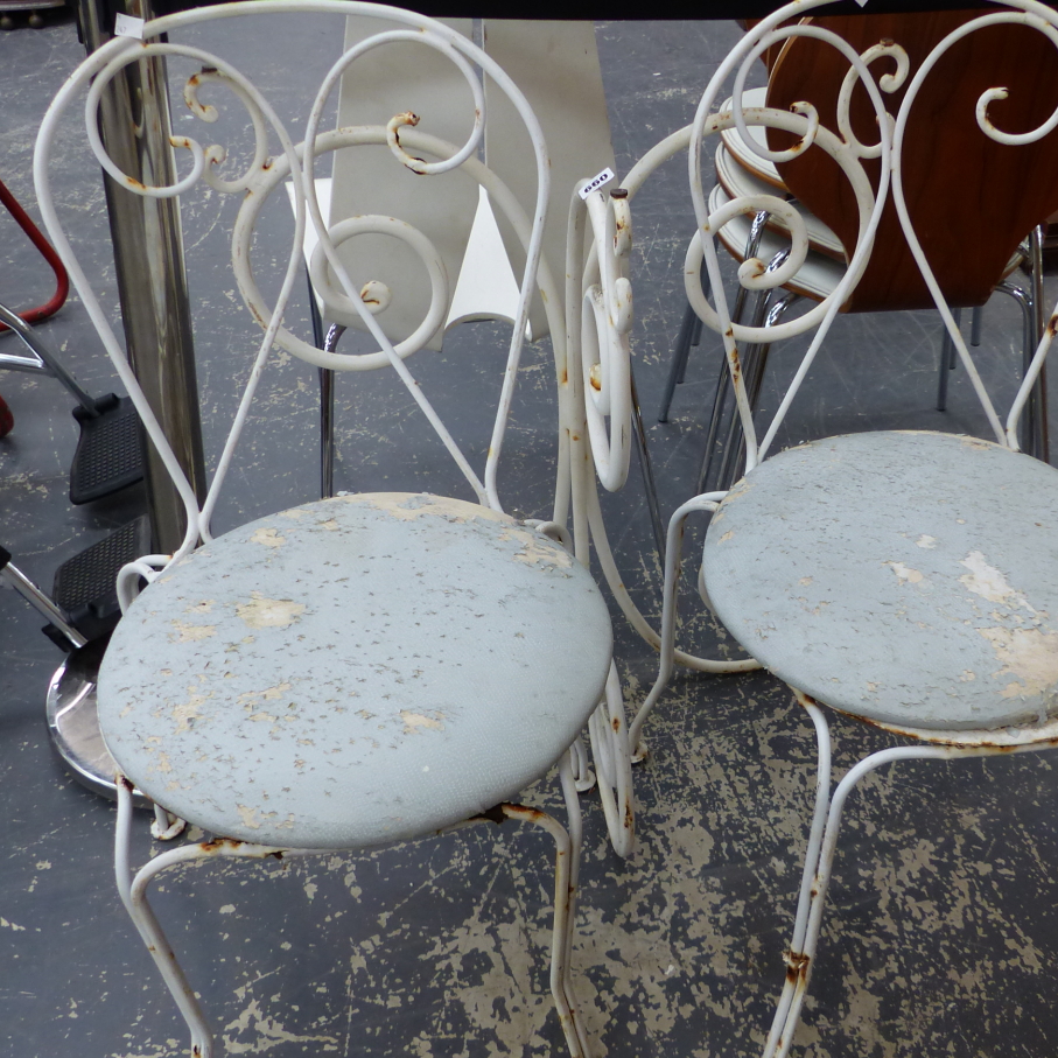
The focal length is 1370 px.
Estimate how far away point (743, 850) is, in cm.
133.8
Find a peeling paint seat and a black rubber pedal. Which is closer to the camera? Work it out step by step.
Peeling paint seat: at (355, 671), depth ~ 96.1 cm
Black rubber pedal: at (98, 579), depth ~ 150.7 cm
Depths: 96.1 < 150.7
Closer to the camera: peeling paint seat
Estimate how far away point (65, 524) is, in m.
1.686
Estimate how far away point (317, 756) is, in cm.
91.8
